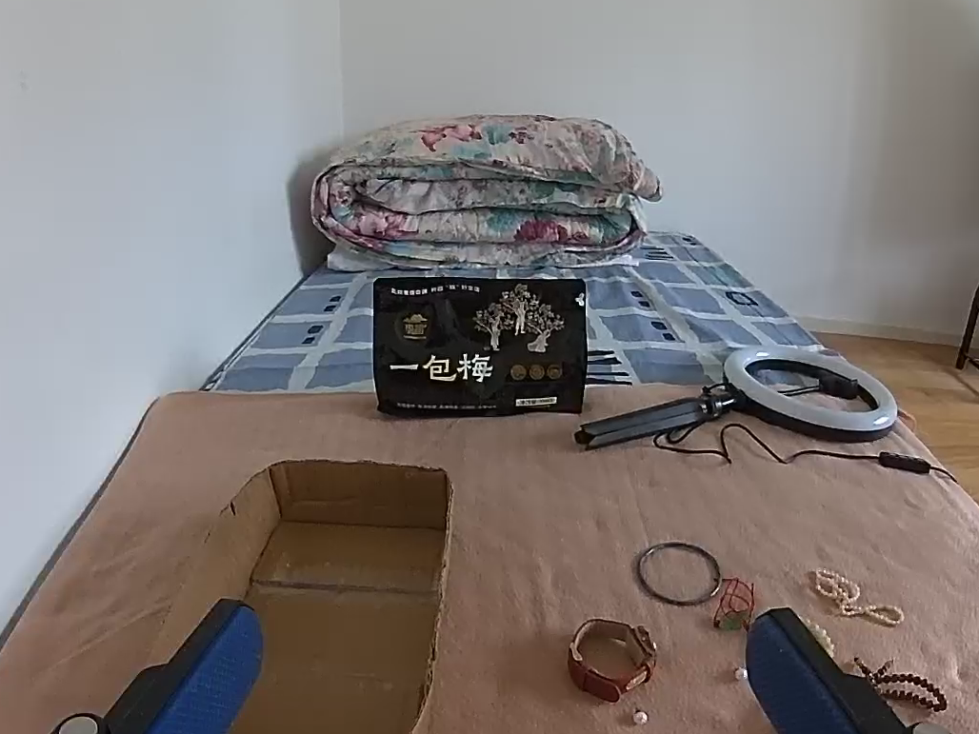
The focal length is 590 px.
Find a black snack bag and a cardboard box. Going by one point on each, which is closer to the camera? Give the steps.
Black snack bag: at (456, 346), depth ~ 63.5 cm
Cardboard box: at (334, 552), depth ~ 46.6 cm
Comparison: 46.6 < 63.5
Closer: cardboard box
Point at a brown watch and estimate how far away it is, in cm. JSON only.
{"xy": [599, 629], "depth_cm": 39.5}
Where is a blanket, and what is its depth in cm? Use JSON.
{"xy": [493, 190], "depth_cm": 115.9}
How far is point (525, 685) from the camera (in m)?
0.365
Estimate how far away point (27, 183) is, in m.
0.373
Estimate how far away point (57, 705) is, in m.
0.308
